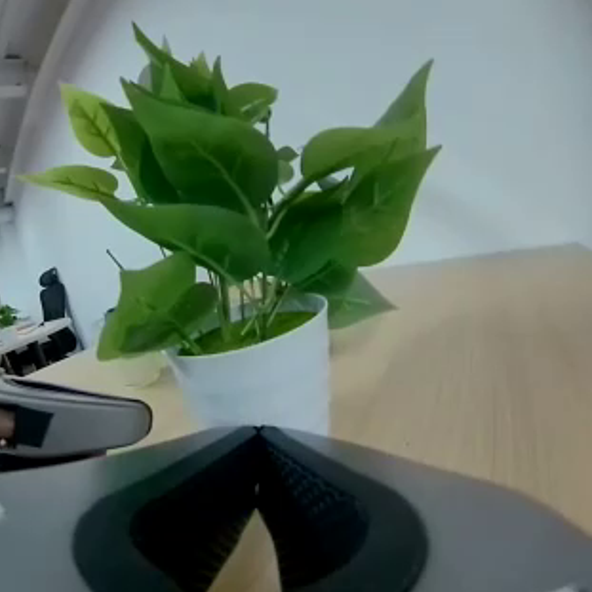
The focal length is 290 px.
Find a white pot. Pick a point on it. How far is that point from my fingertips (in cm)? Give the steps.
Where the fingertips would meet: at (239, 425), depth ≈ 10.7 cm
White pot: at (256, 372), depth ≈ 14.3 cm
Forward = object depth - fingertip depth = 14.3 - 10.7 = 3.6 cm
Right of the fingertips ≈ 0.7 cm
Down from the fingertips ≈ -1.1 cm
Distance = √(forward² + right² + down²) = √(3.6² + 0.7² + (-1.1)²) = 3.8 cm
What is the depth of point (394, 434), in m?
0.167
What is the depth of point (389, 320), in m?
0.351
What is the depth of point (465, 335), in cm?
25.5
